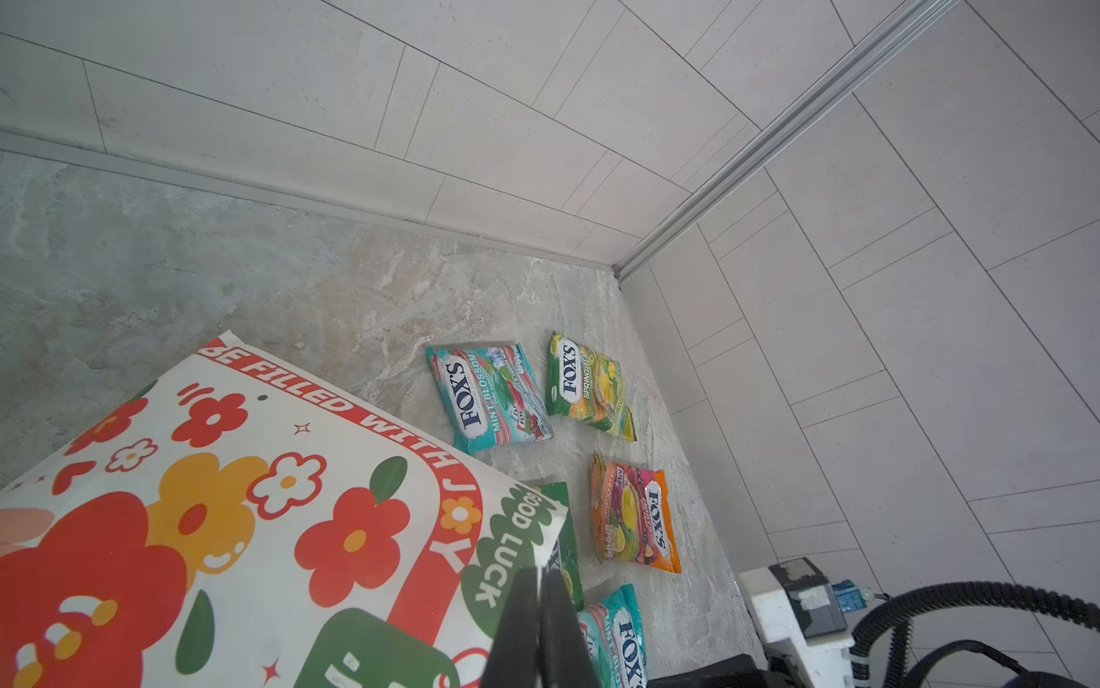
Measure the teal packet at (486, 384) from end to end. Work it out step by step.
True span ≈ 12.2 cm
Edges: (475, 347), (505, 443)
Span in pixels = √((505 − 475)² + (443 − 347)²) = 101 px
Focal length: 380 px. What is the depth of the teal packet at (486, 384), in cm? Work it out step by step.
Depth = focal length × true span / span in pixels = 380 × 12.2 / 101 = 45.9 cm
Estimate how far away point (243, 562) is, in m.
0.17
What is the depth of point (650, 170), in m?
0.64
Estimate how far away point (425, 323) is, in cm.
49.6
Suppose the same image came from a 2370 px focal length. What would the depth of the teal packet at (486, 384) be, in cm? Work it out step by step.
Depth = focal length × true span / span in pixels = 2370 × 12.2 / 101 = 286.3 cm
